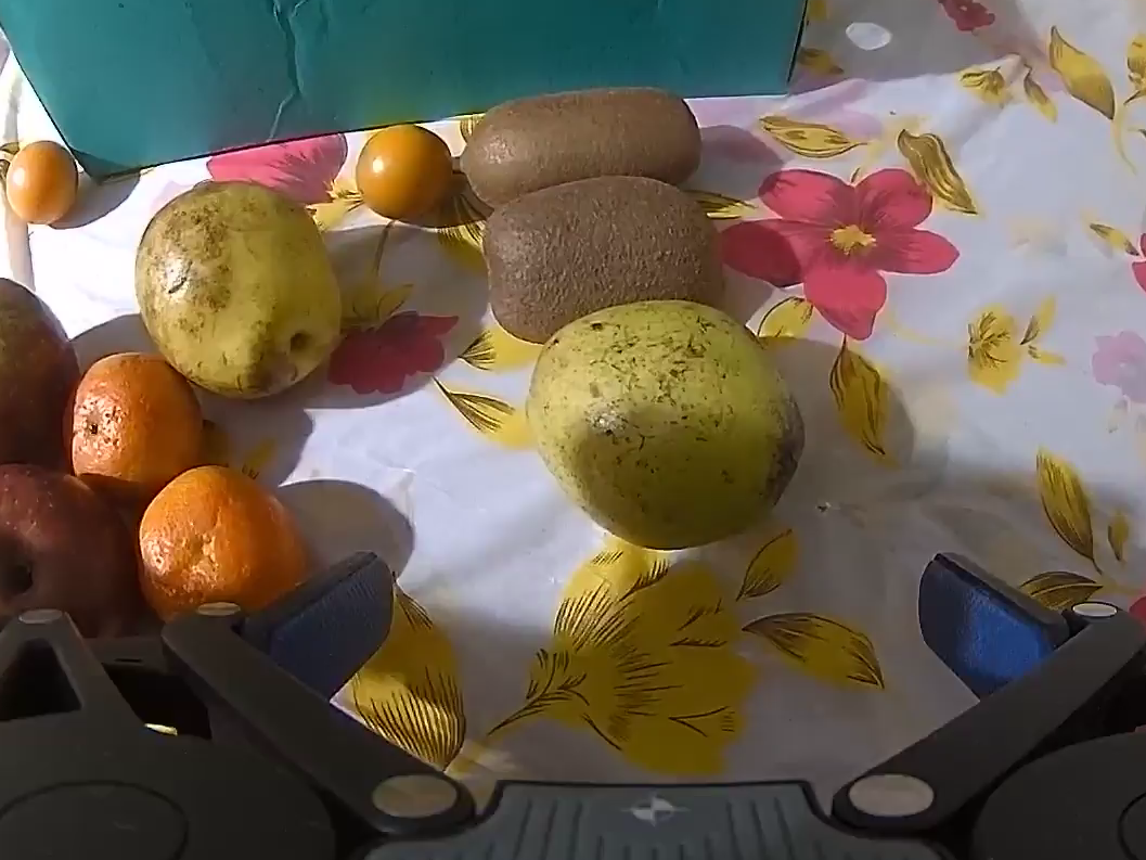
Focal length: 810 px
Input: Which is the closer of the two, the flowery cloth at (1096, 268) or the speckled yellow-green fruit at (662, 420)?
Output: speckled yellow-green fruit
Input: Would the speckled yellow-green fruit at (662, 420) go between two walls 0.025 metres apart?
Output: no
